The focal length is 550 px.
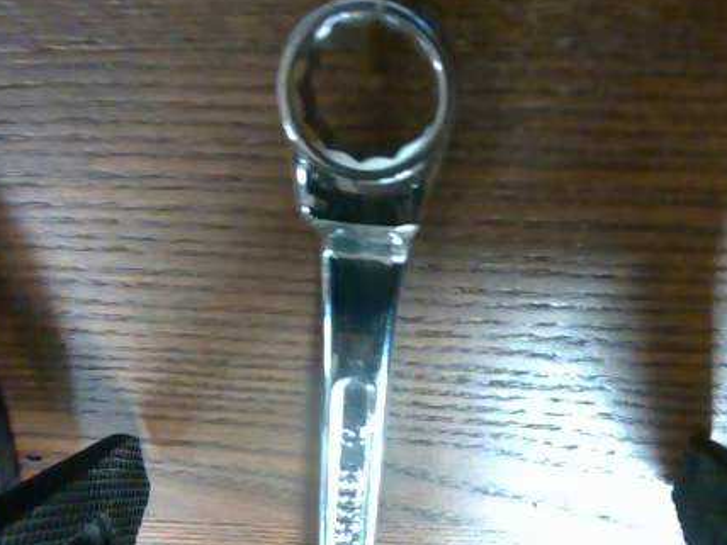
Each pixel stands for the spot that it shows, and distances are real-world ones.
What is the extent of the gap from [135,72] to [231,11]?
0.050 ft

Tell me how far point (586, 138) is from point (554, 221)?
1.2cm

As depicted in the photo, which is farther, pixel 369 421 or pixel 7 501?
pixel 369 421

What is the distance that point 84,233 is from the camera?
0.276 feet

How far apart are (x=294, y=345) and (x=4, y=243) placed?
4.6 cm

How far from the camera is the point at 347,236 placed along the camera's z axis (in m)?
0.074

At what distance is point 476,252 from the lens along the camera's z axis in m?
0.078

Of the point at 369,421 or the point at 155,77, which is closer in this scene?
the point at 155,77

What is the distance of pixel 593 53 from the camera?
0.063 metres

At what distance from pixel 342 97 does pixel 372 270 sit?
24 millimetres

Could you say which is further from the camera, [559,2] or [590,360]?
[590,360]

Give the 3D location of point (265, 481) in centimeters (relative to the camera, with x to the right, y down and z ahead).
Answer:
(-1.8, 4.0, 10.7)

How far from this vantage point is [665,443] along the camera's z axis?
0.092 meters

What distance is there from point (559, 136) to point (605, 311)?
29 millimetres

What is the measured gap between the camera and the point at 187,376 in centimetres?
9.5

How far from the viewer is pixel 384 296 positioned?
8.0cm

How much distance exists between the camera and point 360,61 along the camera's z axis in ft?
0.219

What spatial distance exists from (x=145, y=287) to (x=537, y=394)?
6.5cm

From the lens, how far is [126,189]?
0.080 metres

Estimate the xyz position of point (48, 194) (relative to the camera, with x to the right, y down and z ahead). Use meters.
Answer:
(-0.044, -0.011, 0.081)

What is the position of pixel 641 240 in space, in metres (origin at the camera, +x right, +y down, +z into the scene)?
(0.039, -0.005, 0.074)
